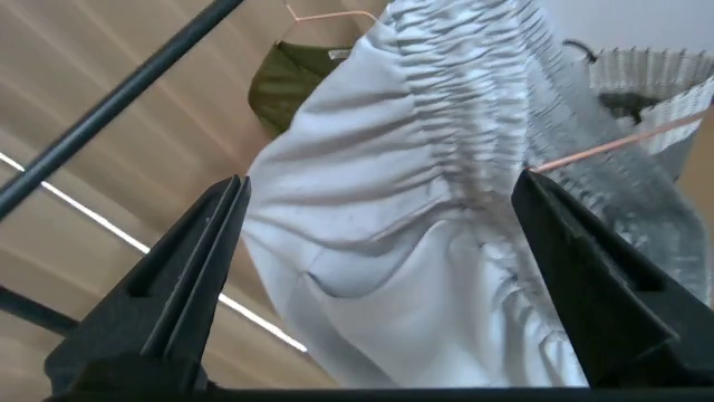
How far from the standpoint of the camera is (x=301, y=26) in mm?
772

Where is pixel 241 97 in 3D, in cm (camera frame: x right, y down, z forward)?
(-22.6, -20.8, 72.9)

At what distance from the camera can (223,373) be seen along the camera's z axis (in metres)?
0.91

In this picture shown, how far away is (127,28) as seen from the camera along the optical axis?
568 millimetres

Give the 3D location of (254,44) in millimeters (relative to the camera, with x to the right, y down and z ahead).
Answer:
(-196, -311, 715)

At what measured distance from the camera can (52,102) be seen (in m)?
0.53

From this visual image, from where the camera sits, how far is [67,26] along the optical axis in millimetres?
529

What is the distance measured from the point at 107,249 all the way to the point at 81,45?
336 millimetres

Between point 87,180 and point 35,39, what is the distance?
210 mm

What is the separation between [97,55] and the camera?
0.56m

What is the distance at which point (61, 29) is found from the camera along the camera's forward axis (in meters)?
0.53

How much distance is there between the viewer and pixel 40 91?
518mm

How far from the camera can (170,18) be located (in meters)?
0.61

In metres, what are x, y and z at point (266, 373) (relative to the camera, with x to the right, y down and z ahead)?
(-0.240, 0.474, 0.988)

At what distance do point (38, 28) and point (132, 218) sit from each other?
0.31 m

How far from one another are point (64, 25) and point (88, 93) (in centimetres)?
9.7
